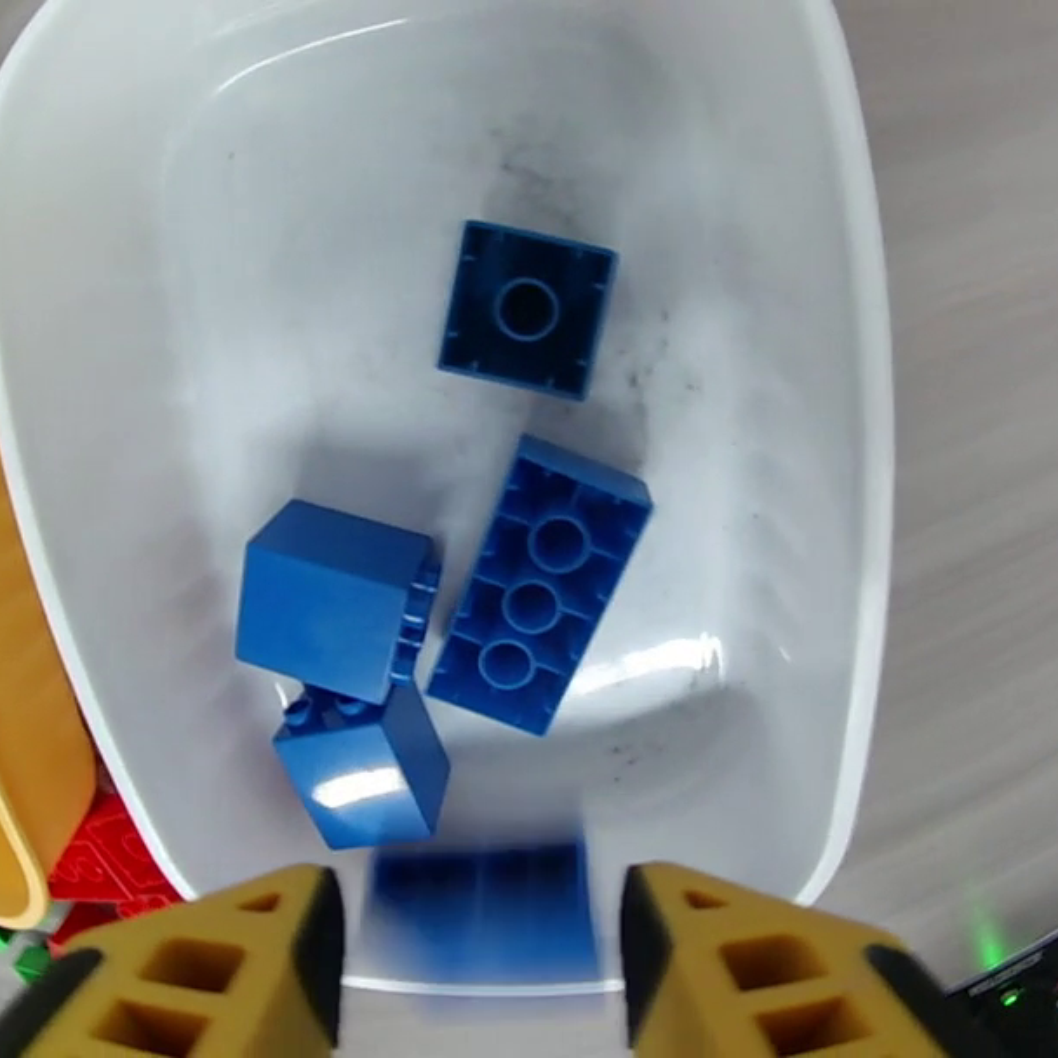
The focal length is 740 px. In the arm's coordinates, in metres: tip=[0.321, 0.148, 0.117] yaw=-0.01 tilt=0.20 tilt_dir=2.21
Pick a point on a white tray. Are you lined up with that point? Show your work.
White tray: at (848, 521)
Spot straight below the gripper: (548, 651)
Offset right in the picture ~ 0.054 m
Offset up in the picture ~ 0.041 m
Picture right, in the arm's axes = (cos(yaw), sin(yaw)) = (cos(-0.01), sin(-0.01)) = (1.000, -0.010)
Picture up, in the arm's axes = (-sin(yaw), cos(yaw)) = (0.010, 1.000)
Move = offset right * picture right + offset up * picture up = 0.054 * (1.000, -0.010) + 0.041 * (0.010, 1.000) = (0.054, 0.040) m
New position = tip + move = (0.321, 0.148) + (0.054, 0.040) = (0.375, 0.188) m
Length of the move = sqrt(0.054**2 + 0.040**2) = 0.067 m
Lined up (within 0.02 m)? 0.067 >= 0.02, so no
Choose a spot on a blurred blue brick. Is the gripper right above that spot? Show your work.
Blurred blue brick: at (482, 921)
Spot straight below the gripper: (548, 651)
Offset right in the picture ~ -0.014 m
Offset up in the picture ~ -0.074 m
Picture right, in the arm's axes = (cos(yaw), sin(yaw)) = (cos(-0.01), sin(-0.01)) = (1.000, -0.010)
Picture up, in the arm's axes = (-sin(yaw), cos(yaw)) = (0.010, 1.000)
Move = offset right * picture right + offset up * picture up = -0.014 * (1.000, -0.010) + (-0.074) * (0.010, 1.000) = (-0.015, -0.074) m
New position = tip + move = (0.321, 0.148) + (-0.015, -0.074) = (0.306, 0.074) m
Length of the move = sqrt((-0.015)**2 + (-0.074)**2) = 0.076 m
Lined up (within 0.02 m)? 0.076 >= 0.02, so no
